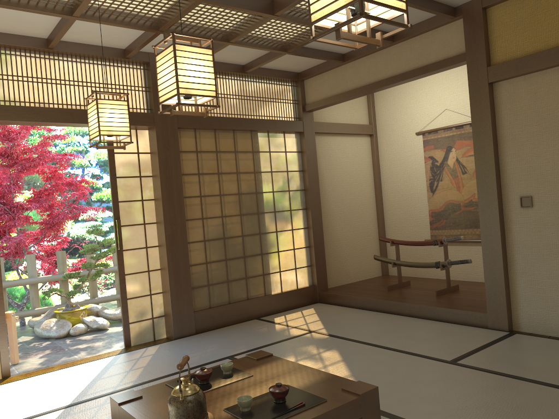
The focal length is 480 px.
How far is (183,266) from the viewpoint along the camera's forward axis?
5.13 metres

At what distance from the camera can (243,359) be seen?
3.06 m

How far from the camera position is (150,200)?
5.15 meters

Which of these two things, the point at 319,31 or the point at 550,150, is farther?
the point at 319,31

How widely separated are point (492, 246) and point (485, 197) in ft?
1.46

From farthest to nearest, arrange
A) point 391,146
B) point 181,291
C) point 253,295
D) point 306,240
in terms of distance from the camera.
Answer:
1. point 391,146
2. point 306,240
3. point 253,295
4. point 181,291

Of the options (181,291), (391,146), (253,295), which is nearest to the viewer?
(181,291)

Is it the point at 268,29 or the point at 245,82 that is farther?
the point at 245,82

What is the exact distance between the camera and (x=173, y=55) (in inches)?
91.4

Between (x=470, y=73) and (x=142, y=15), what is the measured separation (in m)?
2.94

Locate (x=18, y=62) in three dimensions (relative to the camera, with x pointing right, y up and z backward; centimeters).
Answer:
(-234, 132, -434)

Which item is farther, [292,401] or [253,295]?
[253,295]

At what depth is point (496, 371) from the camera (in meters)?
3.40

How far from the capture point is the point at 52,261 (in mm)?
7576

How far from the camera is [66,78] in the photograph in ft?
15.0

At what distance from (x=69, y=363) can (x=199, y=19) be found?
3.37 metres

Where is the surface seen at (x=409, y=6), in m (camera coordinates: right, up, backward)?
(1.11, 1.74, -4.14)

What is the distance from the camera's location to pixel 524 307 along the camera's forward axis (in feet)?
14.0

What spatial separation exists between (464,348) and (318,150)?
11.0 feet

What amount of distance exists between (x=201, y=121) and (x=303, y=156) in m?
1.54

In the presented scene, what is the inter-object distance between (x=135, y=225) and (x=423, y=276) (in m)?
3.94

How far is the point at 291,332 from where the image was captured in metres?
4.90

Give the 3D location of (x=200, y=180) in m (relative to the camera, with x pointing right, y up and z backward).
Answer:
(-0.88, 0.32, -5.41)
